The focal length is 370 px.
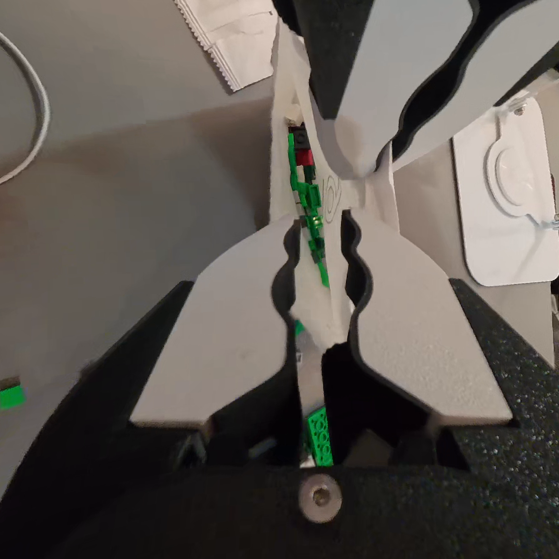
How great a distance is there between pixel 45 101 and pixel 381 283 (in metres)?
0.203

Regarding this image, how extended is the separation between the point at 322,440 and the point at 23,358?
0.556ft

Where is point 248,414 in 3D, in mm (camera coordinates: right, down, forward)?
(-5, 24, 71)

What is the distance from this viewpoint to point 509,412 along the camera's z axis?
0.062 metres

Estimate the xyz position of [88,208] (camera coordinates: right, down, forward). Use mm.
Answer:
(-100, -40, 209)

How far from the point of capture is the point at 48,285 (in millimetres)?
202

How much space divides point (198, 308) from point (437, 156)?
311 millimetres

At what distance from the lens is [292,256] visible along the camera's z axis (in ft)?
0.380

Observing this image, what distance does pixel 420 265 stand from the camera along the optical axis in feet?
0.315

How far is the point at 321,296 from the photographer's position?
0.740 ft

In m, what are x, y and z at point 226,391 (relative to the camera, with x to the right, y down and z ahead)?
(-0.009, 0.020, 0.072)

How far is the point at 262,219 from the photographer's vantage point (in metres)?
0.249

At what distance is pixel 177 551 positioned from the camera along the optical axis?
5.0 centimetres

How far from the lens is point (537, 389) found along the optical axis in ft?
0.212

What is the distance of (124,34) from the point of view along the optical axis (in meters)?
0.218
